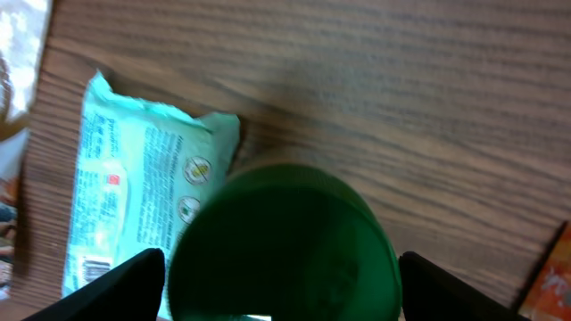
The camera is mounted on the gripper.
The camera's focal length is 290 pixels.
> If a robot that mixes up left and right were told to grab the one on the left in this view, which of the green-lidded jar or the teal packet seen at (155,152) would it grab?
The green-lidded jar
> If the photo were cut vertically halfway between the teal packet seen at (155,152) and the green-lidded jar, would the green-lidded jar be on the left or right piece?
Right
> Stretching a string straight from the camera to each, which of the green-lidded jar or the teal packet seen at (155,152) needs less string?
The green-lidded jar
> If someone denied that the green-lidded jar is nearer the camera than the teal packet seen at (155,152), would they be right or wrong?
Wrong
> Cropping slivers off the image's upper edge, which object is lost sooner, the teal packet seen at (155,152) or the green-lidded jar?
The teal packet
